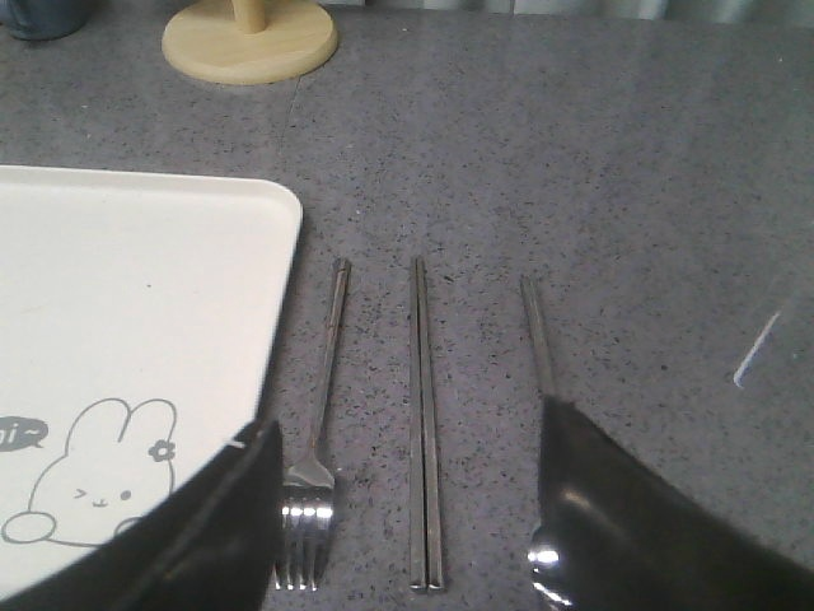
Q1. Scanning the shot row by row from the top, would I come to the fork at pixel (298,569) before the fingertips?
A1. no

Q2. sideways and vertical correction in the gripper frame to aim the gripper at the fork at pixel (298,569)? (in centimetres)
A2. left 4.7; down 12.7

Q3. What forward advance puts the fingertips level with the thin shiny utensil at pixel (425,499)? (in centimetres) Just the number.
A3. 13.1

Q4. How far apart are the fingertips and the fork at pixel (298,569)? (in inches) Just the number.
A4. 6.7

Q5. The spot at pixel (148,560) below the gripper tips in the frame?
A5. yes

